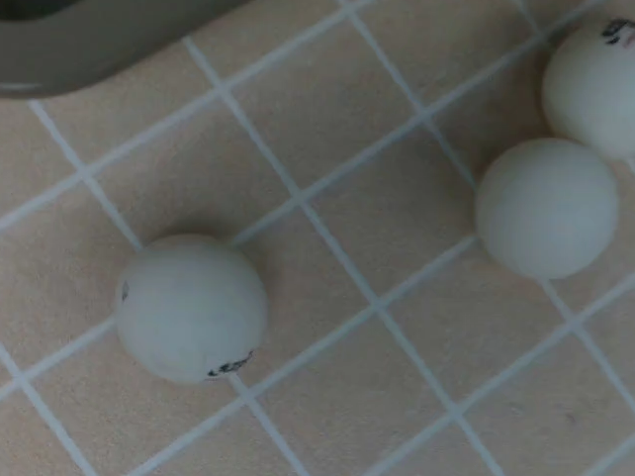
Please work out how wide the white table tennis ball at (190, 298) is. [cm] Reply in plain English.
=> It's about 3.8 cm across.
